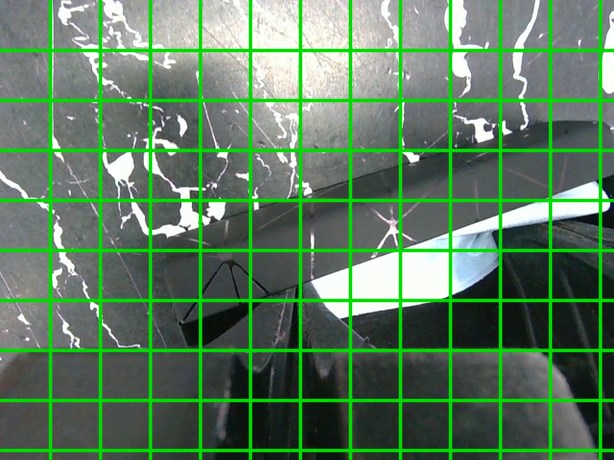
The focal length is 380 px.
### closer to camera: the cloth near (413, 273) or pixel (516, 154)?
pixel (516, 154)

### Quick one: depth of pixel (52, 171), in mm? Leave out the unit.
120

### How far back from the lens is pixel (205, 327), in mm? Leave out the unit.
115

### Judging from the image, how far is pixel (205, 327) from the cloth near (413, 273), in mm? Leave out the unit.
87

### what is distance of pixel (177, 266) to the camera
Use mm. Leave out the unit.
112

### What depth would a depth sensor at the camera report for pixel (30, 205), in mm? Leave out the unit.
121

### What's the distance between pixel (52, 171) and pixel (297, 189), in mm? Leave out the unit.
82

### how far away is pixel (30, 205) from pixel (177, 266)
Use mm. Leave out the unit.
56

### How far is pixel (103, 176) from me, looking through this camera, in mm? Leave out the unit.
124

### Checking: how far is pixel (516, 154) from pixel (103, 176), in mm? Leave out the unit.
141

